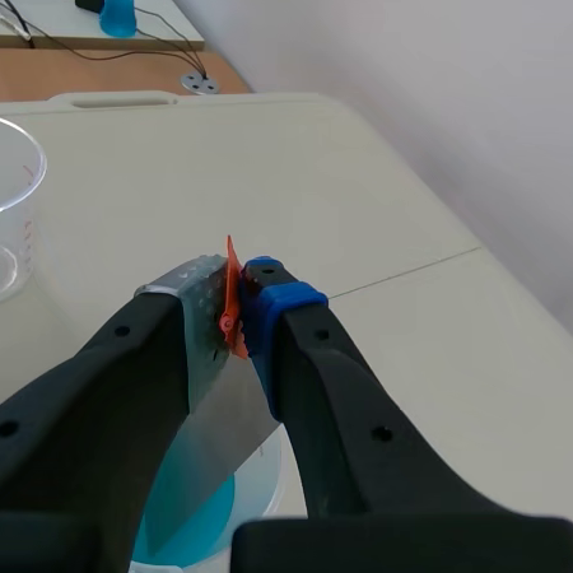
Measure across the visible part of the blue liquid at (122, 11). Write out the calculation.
True size ~ 5.8 cm
Edges: (102, 11), (134, 11)
Apparent size = 134 - 102 = 32 px
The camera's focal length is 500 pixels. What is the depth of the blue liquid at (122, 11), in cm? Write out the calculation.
Distance from the camera = focal length * true size / apparent size = 500 * 5.8 / 32 = 90.6 cm
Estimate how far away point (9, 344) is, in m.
0.284
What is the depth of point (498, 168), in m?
0.614
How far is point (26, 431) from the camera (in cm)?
6.3
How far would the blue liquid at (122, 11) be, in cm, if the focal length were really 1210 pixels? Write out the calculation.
Distance from the camera = focal length * true size / apparent size = 1210 * 5.8 / 32 = 219.3 cm
